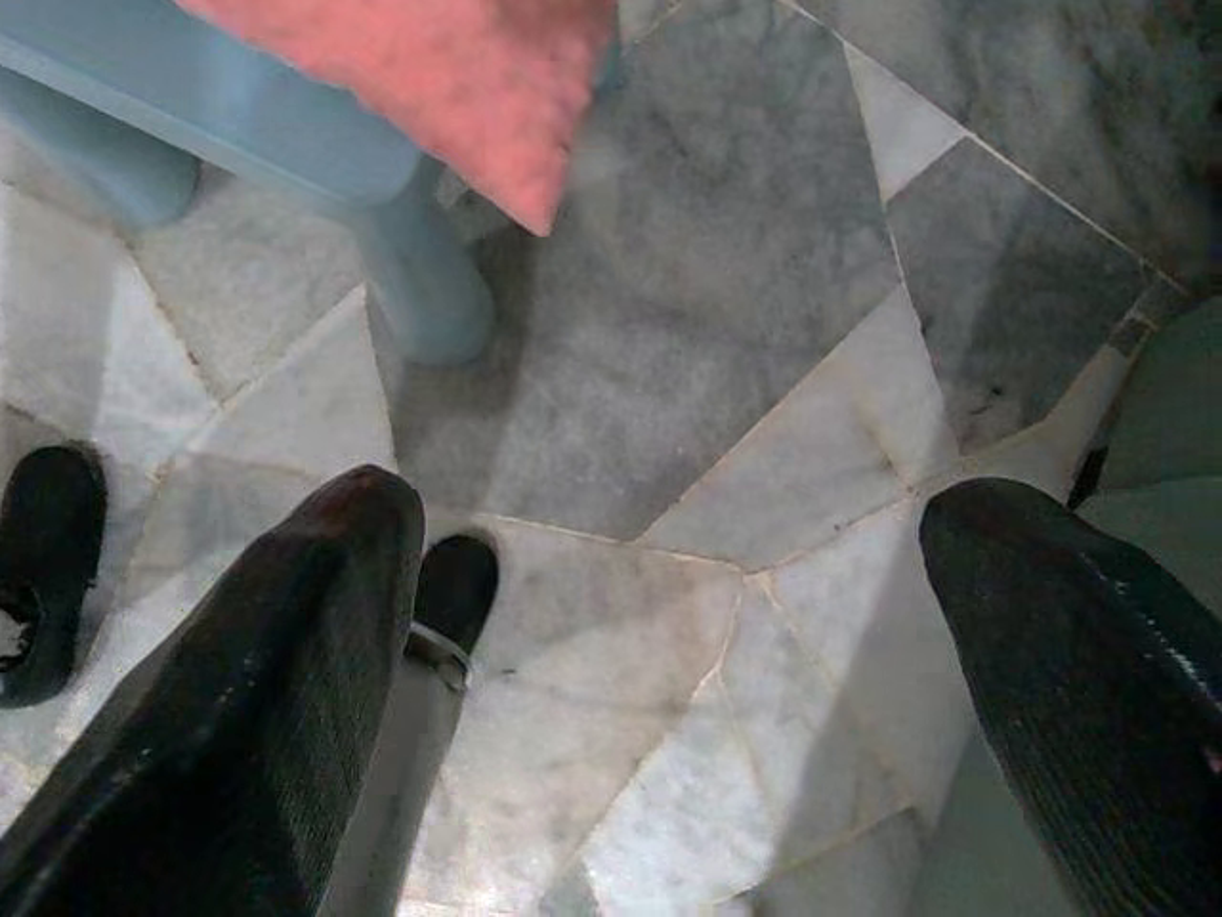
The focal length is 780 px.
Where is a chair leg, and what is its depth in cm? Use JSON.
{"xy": [430, 291], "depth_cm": 48.5}
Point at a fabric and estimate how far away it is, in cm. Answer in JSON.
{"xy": [482, 81], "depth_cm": 29.5}
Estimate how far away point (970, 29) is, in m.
0.711
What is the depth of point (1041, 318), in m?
0.697
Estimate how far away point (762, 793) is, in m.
0.650
